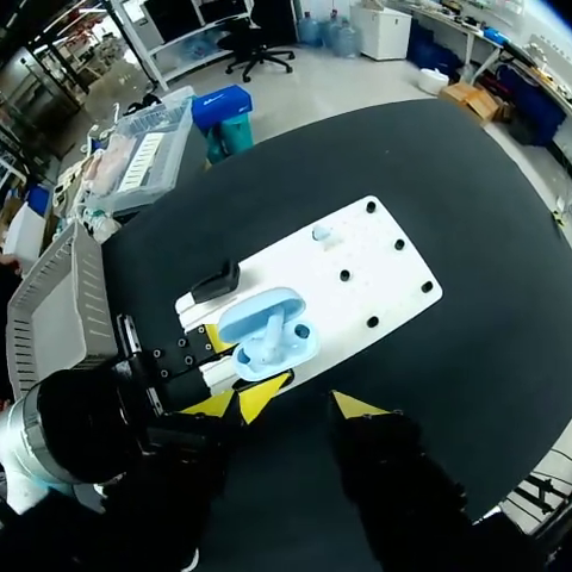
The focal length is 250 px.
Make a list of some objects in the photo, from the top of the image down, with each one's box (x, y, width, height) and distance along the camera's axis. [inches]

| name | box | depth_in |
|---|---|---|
| blue box | [192, 85, 61, 46] | 35.4 |
| clear plastic bin | [88, 86, 107, 127] | 22.1 |
| white plastic board | [176, 197, 266, 197] | 10.9 |

